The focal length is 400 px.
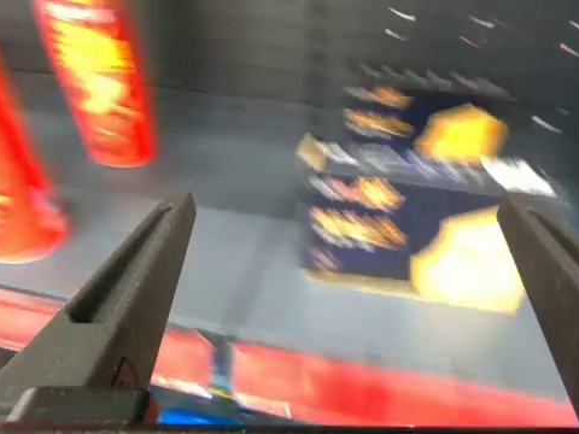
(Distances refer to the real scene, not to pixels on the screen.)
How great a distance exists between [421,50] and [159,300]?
41.3 cm

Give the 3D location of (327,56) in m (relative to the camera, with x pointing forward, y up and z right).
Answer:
(0.441, 0.182, 0.043)

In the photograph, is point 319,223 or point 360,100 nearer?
point 319,223

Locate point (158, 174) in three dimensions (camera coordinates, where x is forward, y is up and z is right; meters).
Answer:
(0.449, 0.047, -0.144)

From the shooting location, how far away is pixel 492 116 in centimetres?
40.6

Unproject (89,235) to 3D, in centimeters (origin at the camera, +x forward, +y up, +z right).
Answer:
(36.7, -1.7, -17.8)

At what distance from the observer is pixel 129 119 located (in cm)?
43.3

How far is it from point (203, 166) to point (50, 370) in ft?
1.33

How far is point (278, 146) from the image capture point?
501 millimetres

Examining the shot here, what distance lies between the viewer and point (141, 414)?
0.06m

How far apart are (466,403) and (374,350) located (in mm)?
67

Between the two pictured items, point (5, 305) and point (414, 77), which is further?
point (414, 77)

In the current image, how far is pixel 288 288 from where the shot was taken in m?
0.32

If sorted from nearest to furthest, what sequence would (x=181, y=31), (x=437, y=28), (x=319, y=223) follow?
(x=319, y=223)
(x=437, y=28)
(x=181, y=31)

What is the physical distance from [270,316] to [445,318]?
134 millimetres

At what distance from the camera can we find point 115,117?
0.42m

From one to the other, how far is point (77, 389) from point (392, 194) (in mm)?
236

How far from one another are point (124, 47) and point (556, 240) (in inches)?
16.55

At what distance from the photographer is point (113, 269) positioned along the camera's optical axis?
91 millimetres

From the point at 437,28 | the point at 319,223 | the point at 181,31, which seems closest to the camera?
the point at 319,223

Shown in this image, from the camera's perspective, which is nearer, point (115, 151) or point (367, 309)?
point (367, 309)

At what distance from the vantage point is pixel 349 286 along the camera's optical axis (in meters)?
0.32

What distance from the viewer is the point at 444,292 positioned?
308 millimetres
